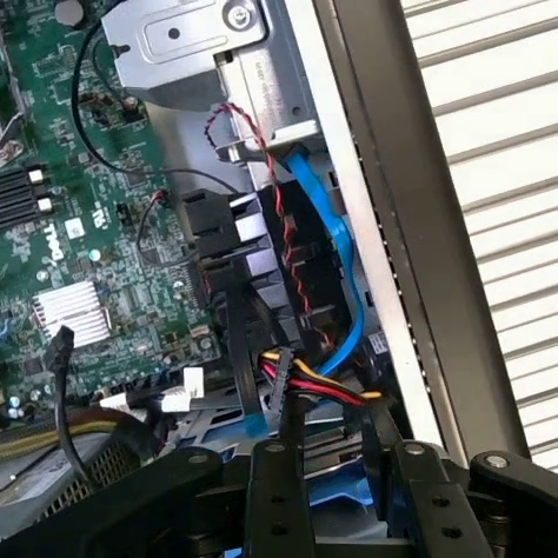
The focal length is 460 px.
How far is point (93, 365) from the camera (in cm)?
34.4
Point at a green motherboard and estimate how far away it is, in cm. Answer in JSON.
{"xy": [77, 247], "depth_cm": 34.0}
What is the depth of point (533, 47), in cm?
36.4
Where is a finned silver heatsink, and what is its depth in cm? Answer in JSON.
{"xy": [73, 306], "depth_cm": 33.4}
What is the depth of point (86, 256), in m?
0.339
